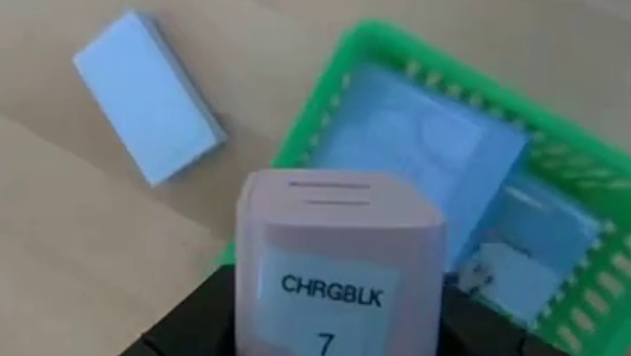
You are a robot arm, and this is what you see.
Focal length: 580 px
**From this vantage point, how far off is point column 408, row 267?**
7.0 cm

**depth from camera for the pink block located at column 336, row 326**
7.1 cm

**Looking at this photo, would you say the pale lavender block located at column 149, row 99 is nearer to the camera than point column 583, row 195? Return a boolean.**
false

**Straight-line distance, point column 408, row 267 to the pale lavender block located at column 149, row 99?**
17.8 cm

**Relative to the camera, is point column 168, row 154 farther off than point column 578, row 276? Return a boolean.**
true

